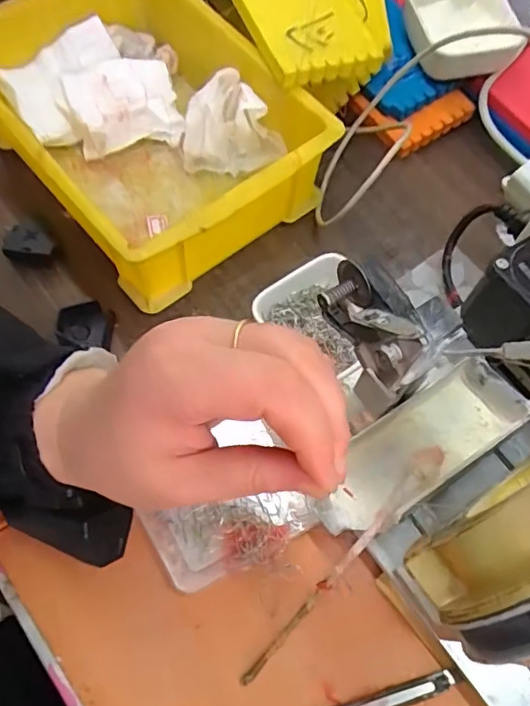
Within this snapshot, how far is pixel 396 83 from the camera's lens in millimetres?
462

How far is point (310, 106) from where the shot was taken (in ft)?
1.304

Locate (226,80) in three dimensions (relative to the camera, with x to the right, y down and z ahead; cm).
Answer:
(-2.9, -20.5, 43.6)

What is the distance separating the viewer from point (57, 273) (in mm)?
403

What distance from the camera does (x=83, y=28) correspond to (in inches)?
17.83

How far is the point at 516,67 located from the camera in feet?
1.639

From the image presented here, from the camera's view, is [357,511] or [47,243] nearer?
[357,511]

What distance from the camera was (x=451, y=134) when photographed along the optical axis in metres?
0.491

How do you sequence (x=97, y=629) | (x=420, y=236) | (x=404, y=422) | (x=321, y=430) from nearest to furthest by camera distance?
(x=321, y=430), (x=97, y=629), (x=404, y=422), (x=420, y=236)

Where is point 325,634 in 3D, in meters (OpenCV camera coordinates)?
(0.035, 0.165, 0.300)

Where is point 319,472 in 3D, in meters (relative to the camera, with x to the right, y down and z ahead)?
(0.019, 0.042, 0.183)

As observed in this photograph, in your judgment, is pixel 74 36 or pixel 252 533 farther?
pixel 74 36

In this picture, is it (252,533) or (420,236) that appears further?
(420,236)

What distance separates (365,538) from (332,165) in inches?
12.09

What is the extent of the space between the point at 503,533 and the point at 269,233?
1.044 feet

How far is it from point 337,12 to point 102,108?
0.184 m

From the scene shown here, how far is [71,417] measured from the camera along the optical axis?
0.224 m

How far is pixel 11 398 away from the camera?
23.1 cm

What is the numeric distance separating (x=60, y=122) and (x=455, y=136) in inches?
12.90

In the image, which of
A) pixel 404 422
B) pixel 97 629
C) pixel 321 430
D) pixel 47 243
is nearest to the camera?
pixel 321 430

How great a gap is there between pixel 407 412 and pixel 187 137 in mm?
283

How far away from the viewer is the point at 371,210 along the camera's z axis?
1.500ft

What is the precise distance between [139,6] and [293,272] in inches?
10.04
